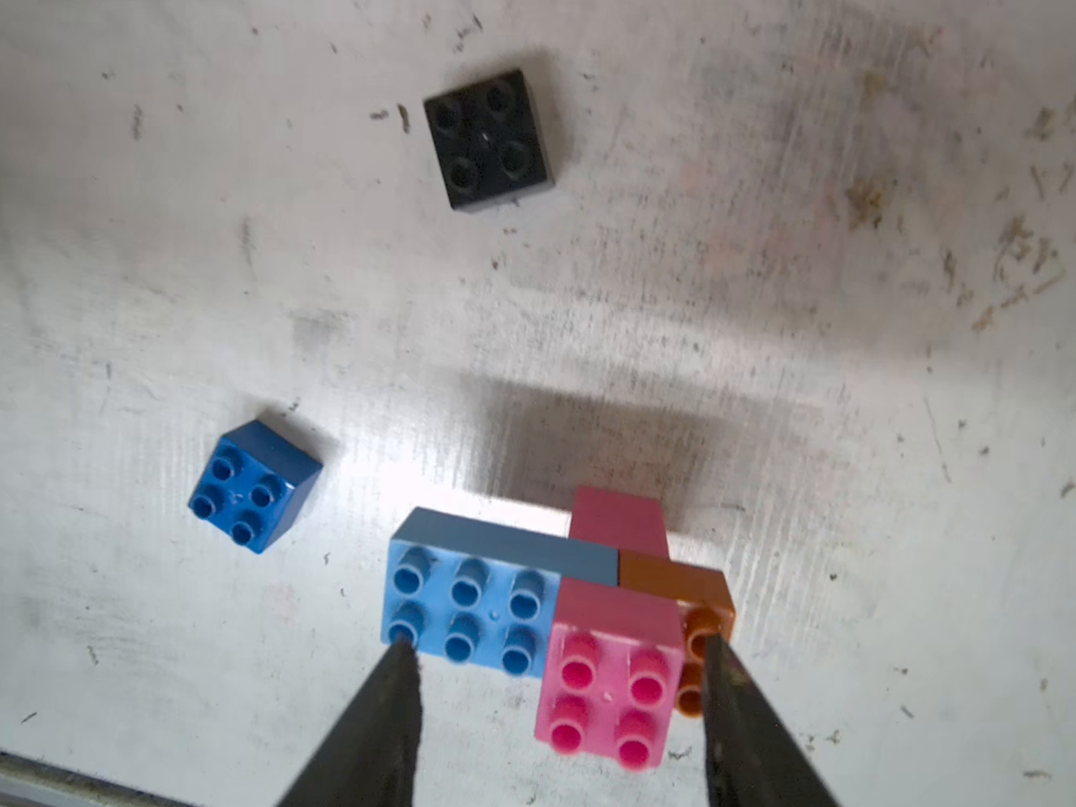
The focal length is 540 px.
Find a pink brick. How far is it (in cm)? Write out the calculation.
Pixel: (616, 640)
Opposite edges: (546, 663), (677, 689)
Size in pixels = sqrt((677 - 546)**2 + (689 - 663)**2) = 134 px
Real size ~ 3.0 cm
Depth = focal length * real size / size in pixels = 540 * 3.0 / 134 = 12.1 cm
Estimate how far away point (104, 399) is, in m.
0.212
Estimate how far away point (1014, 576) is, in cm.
19.7
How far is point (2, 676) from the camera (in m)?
0.240
